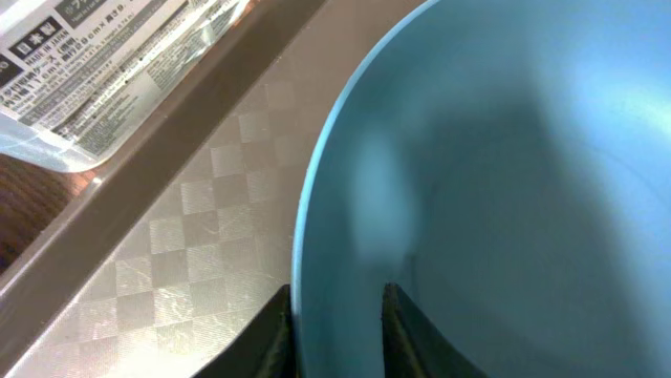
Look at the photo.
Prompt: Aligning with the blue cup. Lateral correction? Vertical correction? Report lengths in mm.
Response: For the TCP to aim directly at the blue cup, the required in-plane correction is 57 mm right and 15 mm up.

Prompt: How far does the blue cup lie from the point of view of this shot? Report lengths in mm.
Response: The camera is separated from the blue cup by 126 mm.

